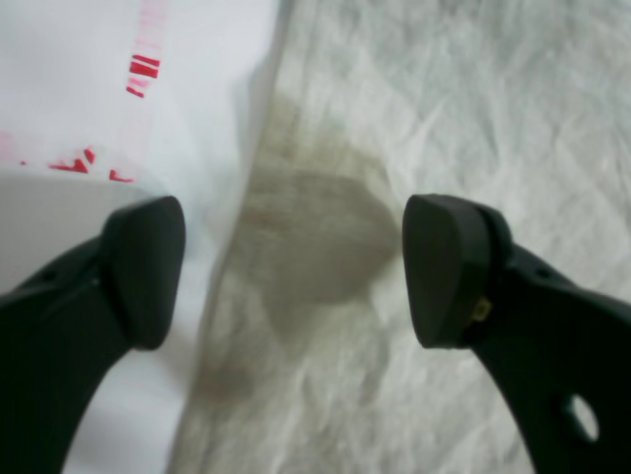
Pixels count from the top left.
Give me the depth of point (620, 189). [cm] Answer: 14.8 centimeters.
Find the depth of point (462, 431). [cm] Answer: 13.1 centimeters.
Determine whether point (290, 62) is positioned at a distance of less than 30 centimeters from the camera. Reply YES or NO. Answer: YES.
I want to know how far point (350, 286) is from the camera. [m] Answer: 0.131 meters.
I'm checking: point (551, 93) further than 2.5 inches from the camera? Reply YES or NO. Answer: YES.
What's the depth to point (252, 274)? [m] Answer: 0.128 meters.
